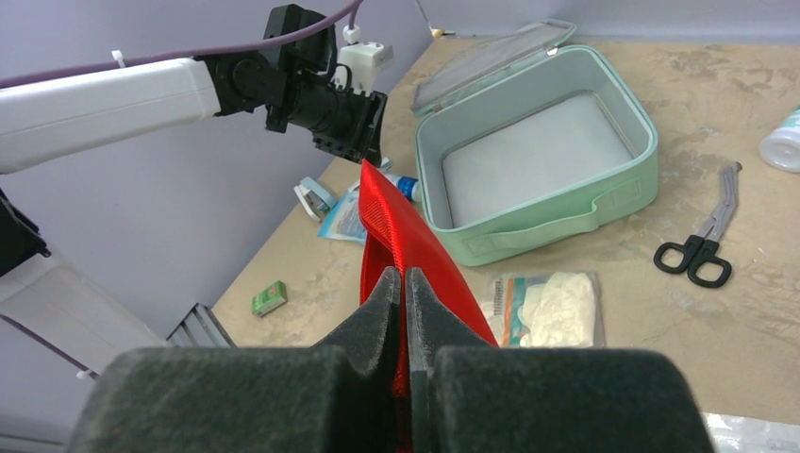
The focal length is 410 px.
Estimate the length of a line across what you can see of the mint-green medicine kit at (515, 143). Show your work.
True size ≈ 25.6 cm
Endpoints: (419, 176), (637, 102)
Size in the image = √((637 − 419)² + (176 − 102)²) = 230 px
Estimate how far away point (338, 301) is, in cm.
59.3
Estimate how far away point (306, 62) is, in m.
0.447
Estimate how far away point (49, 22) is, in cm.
50.2
